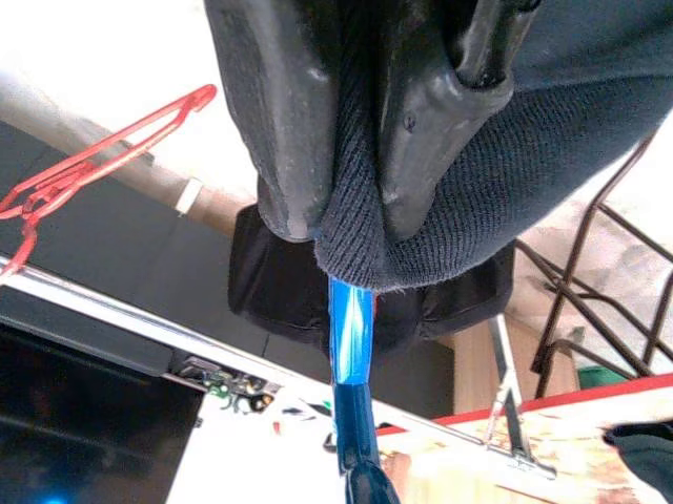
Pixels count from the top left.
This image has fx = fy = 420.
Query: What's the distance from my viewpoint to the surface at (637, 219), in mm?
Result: 1245
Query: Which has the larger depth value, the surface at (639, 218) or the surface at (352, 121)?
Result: surface at (639, 218)
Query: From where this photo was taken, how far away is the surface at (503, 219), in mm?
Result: 96
